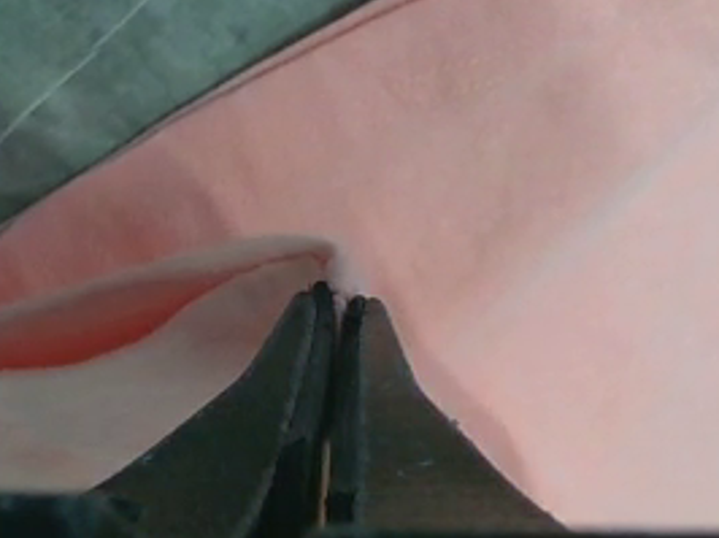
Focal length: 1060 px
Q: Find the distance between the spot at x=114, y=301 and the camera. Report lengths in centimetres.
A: Around 17.5 cm
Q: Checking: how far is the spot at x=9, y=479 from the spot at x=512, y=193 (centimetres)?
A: Around 12.0 cm
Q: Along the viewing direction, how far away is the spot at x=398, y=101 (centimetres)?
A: Around 21.4 cm
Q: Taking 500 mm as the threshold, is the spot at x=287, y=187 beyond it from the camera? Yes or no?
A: No
